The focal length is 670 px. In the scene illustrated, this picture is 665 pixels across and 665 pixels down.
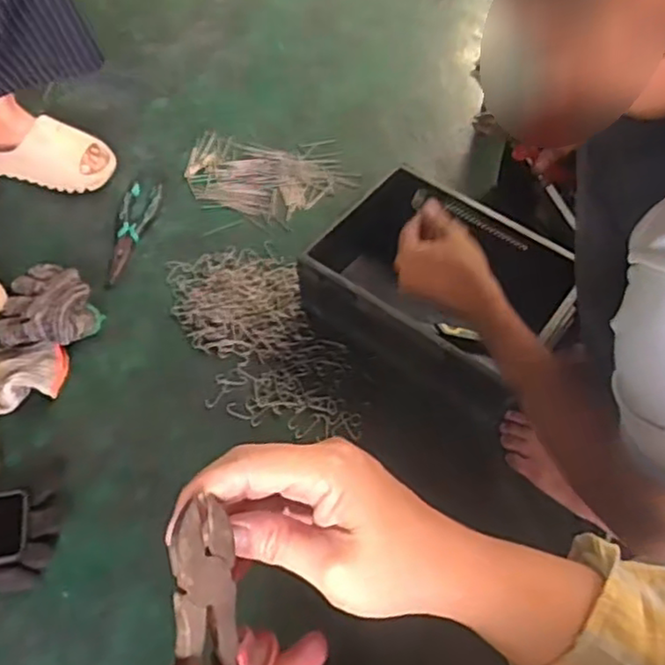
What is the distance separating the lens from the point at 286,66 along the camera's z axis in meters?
1.325

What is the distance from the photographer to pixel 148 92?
1.253m

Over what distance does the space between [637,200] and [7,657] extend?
74.2 cm

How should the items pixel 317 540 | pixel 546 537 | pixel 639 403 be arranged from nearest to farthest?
1. pixel 317 540
2. pixel 639 403
3. pixel 546 537

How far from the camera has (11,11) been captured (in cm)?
86.3

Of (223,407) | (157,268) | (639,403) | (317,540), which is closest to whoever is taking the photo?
(317,540)

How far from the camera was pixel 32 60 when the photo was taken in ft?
3.116

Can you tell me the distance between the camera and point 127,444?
0.865 metres

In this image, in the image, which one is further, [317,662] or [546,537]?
[546,537]

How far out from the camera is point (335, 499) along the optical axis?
27.6 centimetres

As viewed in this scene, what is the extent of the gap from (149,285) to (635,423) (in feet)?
2.456

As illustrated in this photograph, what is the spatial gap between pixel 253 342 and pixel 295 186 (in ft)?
1.048

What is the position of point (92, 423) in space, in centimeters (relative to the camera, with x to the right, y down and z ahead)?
(-30.5, 11.6, 88.7)

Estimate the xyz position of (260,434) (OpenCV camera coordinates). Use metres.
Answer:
(-0.092, 0.132, 0.886)

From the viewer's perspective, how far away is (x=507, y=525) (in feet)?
2.745

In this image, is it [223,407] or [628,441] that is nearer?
[628,441]

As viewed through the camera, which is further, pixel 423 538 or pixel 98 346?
pixel 98 346

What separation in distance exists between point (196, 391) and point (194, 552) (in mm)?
664

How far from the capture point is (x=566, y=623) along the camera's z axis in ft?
0.919

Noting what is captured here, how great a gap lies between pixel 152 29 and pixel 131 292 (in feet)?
2.231

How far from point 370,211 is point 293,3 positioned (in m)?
0.674

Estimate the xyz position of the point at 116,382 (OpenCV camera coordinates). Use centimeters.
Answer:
(-28.6, 6.6, 91.9)

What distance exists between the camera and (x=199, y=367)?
930 mm
